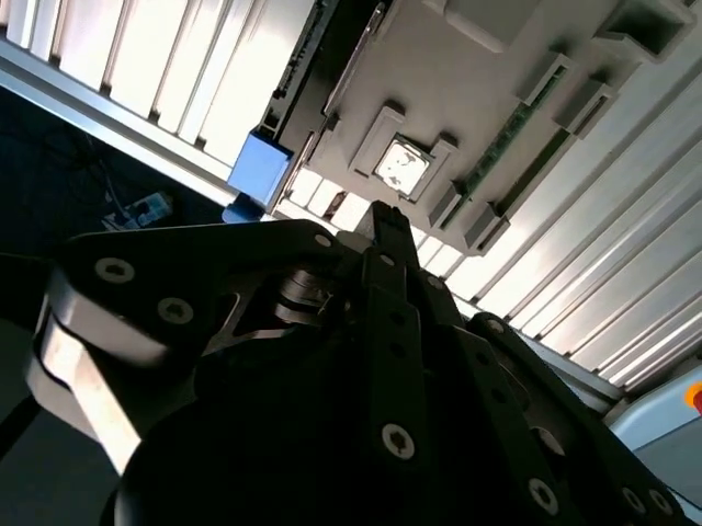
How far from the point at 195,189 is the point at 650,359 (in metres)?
0.46

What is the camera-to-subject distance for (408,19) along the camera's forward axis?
28.5cm

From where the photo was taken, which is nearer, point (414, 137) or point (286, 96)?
point (286, 96)

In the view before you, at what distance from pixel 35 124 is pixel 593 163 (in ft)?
4.46

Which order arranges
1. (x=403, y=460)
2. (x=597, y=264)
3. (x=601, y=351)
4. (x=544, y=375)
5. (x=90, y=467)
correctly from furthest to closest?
(x=90, y=467) > (x=601, y=351) > (x=597, y=264) > (x=544, y=375) > (x=403, y=460)

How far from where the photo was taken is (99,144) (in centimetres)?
118.4

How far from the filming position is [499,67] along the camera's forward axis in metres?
0.30

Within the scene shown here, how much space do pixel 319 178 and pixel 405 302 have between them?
0.884ft

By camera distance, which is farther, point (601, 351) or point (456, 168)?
point (601, 351)

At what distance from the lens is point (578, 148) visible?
33.0 cm

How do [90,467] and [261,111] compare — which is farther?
[90,467]

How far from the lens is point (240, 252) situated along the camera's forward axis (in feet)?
0.32

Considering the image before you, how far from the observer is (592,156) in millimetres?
332

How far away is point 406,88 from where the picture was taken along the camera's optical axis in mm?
308

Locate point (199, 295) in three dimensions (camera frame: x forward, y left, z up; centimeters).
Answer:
(8.0, 2.8, -0.6)

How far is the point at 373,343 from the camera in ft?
0.27

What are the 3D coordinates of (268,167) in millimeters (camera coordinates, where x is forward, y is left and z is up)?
(188, 35, 41)

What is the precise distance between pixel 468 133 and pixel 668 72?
0.462 ft

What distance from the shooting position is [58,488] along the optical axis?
1.21 m

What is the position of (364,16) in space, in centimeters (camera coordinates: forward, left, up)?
(16.0, -0.6, 9.1)

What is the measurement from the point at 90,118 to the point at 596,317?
47.4 cm

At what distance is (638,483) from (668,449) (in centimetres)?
47.9

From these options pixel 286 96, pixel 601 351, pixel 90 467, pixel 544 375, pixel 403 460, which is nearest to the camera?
pixel 403 460
